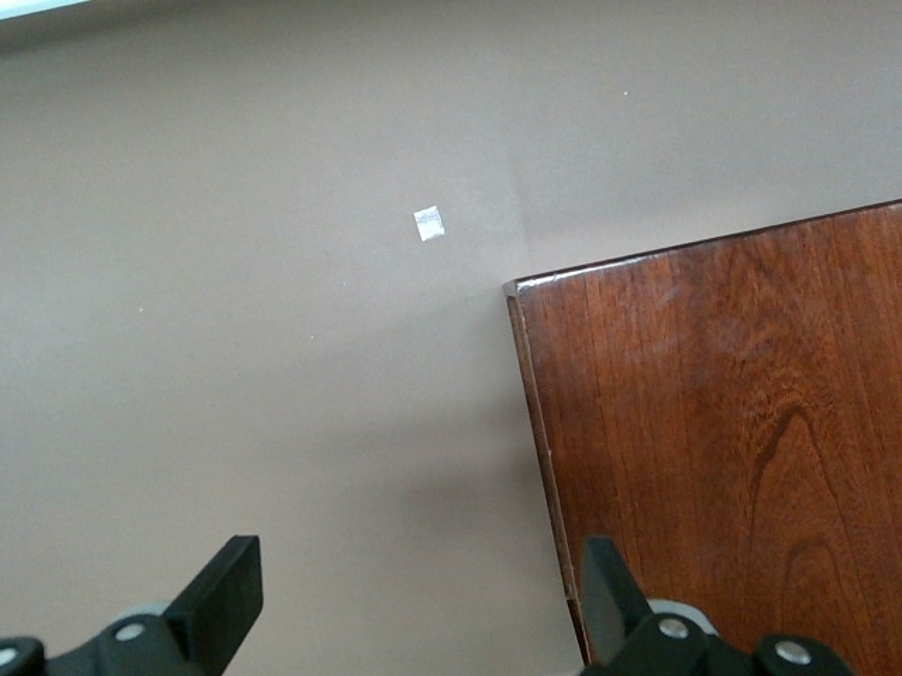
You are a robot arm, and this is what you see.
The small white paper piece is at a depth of 0.544 m.
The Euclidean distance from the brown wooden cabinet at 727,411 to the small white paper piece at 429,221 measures 0.327 m.
